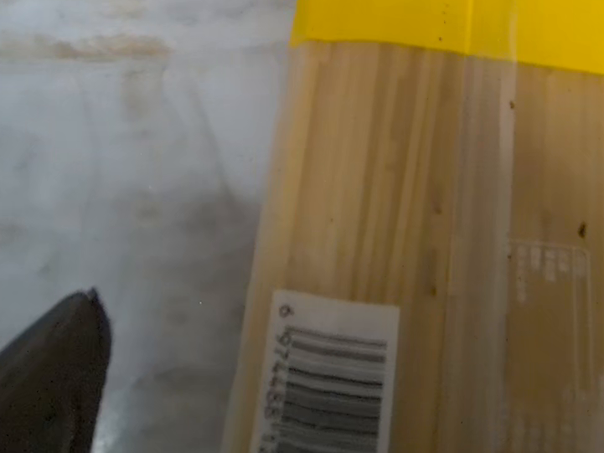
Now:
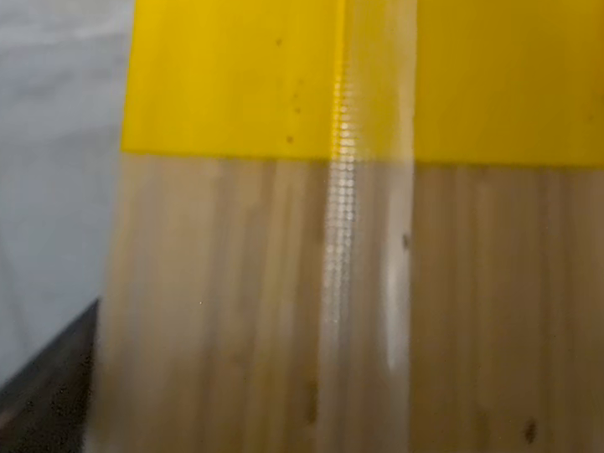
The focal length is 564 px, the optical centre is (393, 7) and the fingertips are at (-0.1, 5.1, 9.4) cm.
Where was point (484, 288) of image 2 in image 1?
[549, 139]
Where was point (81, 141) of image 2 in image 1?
[266, 50]
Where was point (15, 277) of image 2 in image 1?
[218, 145]
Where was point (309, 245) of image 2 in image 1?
[444, 102]
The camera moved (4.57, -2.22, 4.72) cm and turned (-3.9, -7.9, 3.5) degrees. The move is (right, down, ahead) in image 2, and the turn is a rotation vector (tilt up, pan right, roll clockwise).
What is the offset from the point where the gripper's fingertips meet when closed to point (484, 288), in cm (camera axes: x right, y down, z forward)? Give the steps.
In image 1: (549, 139)
Lens distortion: small
With the camera's turn undone = (549, 139) rotated by (3.9, 7.9, -3.5) degrees = (641, 92)
Parallax in y = 92 - 288 = -196 px
Pixels from centre = 92 - 7 = 85 px
Depth = (focal length * move down - pixels from centre * move ahead) / parallax = (564 * (-2.22) - 85 * 4.72) / (-196) = (-1252.08 - 401.2) / (-196) = -1653.28 / (-196) = 8.4 cm
Right of the camera: about 1.4 cm
Down from the camera: about 3.9 cm
From the fingertips = (right, down, depth) - fingertips = (1.4, 3.9, 8.4) - (-0.1, 5.1, 9.4) = (1.5, -1.2, -1.0) cm
Between the fingers? maybe
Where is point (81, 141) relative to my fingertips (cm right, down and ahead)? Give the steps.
In image 1: (266, 50)
Lens distortion: small
With the camera's turn undone = (266, 50) rotated by (3.9, 7.9, -3.5) degrees = (348, 16)
Parallax in x = 348 - 81 = 267 px
Pixels from centre = 348 - 393 = -45 px
Depth = (focal length * move right - pixels from centre * move ahead) / parallax = (564 * 4.57 - (-45) * 4.72) / 267 = (2577.48 - (-212.4)) / 267 = 2789.88 / 267 = 10.4 cm
Right of the camera: about -5.7 cm
Down from the camera: about 2.3 cm
From the fingertips = (right, down, depth) - fingertips = (-5.7, 2.3, 10.4) - (-0.1, 5.1, 9.4) = (-5.6, -2.8, 1.0) cm
Between the fingers? no
